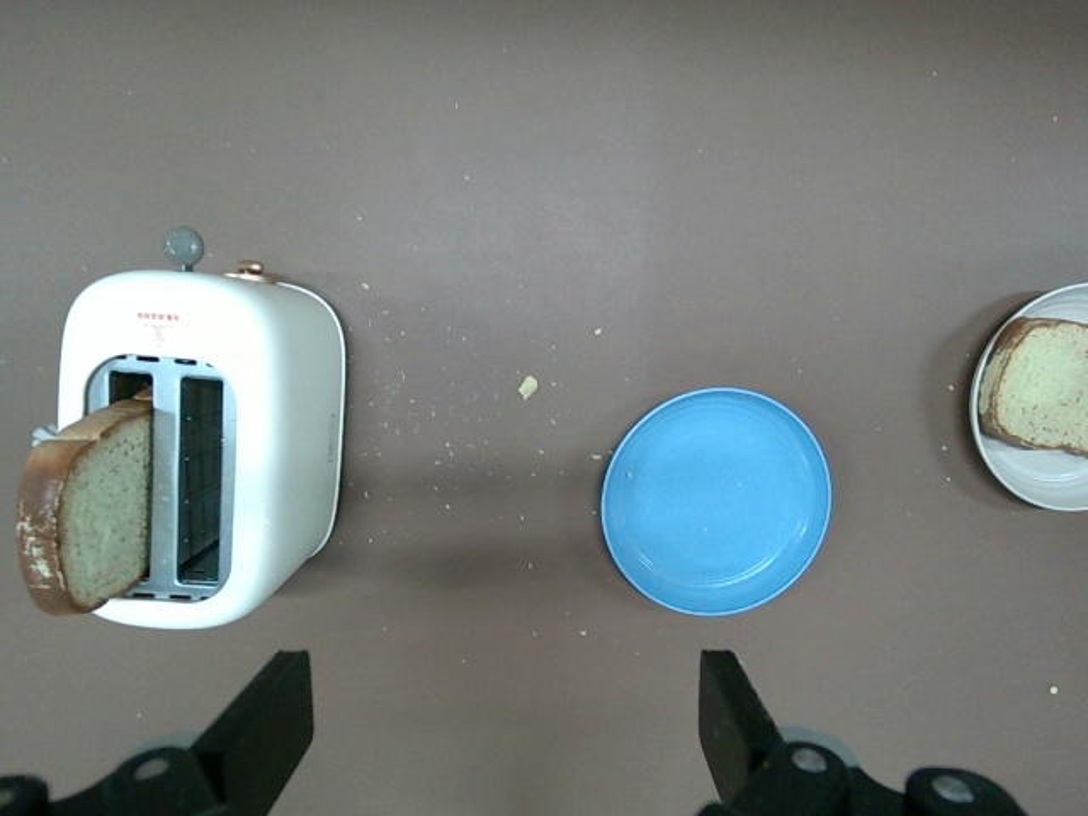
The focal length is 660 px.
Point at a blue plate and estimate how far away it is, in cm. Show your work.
Location: (716, 500)
Edge pixels: (600, 502), (832, 502)
Size in the image = 832 - 600 = 232 px
Physical size ~ 19.9 cm
Depth = focal length * physical size / size in the image = 660 * 19.9 / 232 = 56.6 cm
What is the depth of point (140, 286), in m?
0.381
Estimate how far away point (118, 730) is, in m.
0.580
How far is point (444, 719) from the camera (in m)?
0.594
